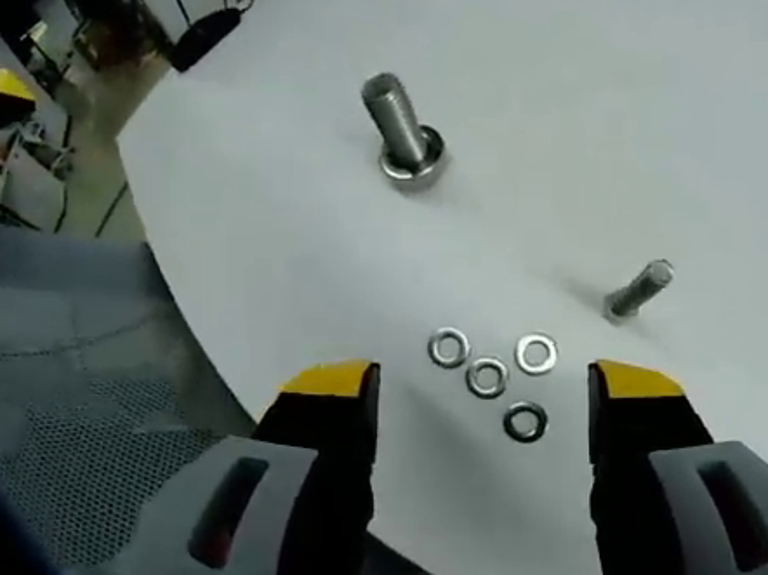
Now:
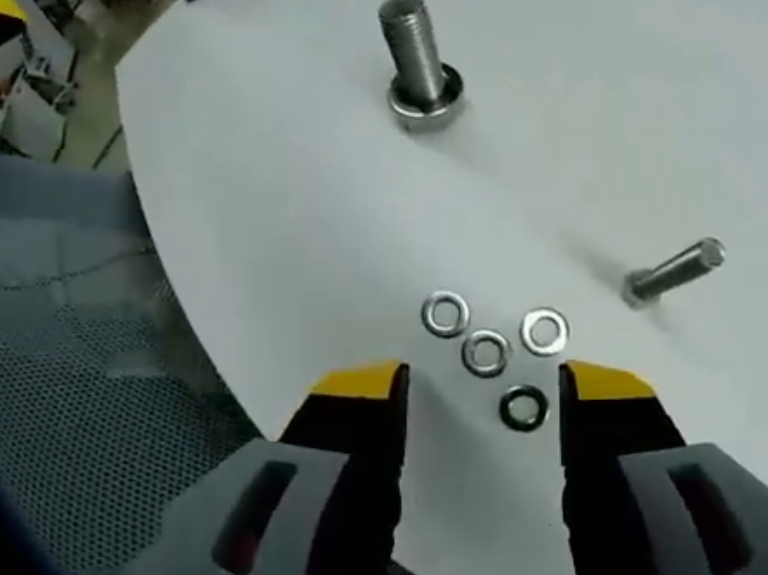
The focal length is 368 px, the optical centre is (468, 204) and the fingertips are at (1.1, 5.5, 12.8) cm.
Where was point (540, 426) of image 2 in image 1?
[541, 437]
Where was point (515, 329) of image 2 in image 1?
[510, 354]
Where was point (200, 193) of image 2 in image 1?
[215, 257]
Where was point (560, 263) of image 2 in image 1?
[545, 291]
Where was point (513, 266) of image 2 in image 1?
[503, 300]
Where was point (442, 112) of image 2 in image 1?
[428, 171]
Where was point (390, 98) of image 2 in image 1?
[380, 161]
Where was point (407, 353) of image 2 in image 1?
[418, 384]
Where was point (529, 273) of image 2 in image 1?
[518, 304]
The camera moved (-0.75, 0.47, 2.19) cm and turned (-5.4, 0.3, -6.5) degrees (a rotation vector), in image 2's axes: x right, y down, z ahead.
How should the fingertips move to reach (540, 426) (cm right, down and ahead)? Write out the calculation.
In image 1: (541, 437)
Lens distortion: too large to triangulate
Depth by eye ≈ 12.1 cm
Right of the camera ≈ 2.8 cm
Down from the camera ≈ 8.6 cm
From the fingertips = (right, down, depth) − fingertips = (2.8, 8.6, 12.1) − (1.1, 5.5, 12.8) = (1.7, 3.1, -0.7) cm
Between the fingers? no
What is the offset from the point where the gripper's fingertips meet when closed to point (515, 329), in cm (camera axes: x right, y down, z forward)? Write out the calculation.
In image 1: (510, 354)
Lens distortion: small
Corrected for the turn = (510, 354) rotated by (5.4, -0.3, 6.5) degrees = (492, 318)
Parallax in x = 492 − 515 = -23 px
Pixels from centre = 492 − 468 = 24 px
Depth = (focal length × move right − pixels from centre × move ahead) / parallax = (368 × (-0.75) − 24 × 2.19) / (-23) = (-276 − 52.56) / (-23) = -328.56 / (-23) = 14.3 cm
Right of the camera ≈ 1.9 cm
Down from the camera ≈ 5.1 cm
From the fingertips = (right, down, depth) − fingertips = (1.9, 5.1, 14.3) − (1.1, 5.5, 12.8) = (0.8, -0.4, 1.5) cm
Between the fingers? no
